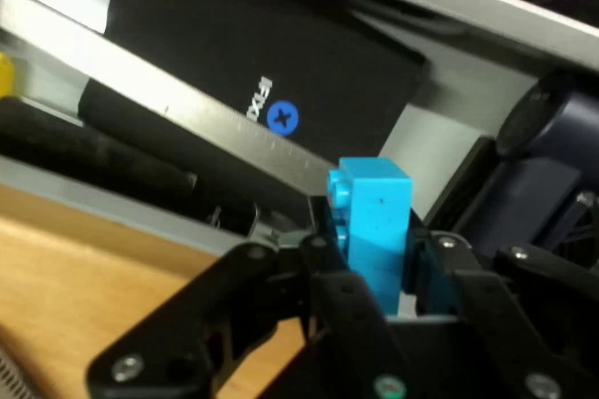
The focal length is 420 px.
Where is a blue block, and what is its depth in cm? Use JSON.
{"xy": [380, 239], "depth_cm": 14.5}
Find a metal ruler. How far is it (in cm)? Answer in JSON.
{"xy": [164, 99], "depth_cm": 28.4}
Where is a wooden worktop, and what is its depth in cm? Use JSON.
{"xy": [50, 273], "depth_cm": 18.9}
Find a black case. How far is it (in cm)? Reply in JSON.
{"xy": [300, 63], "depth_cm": 27.6}
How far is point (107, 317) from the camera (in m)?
0.194
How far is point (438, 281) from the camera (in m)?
0.122
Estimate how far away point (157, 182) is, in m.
0.300
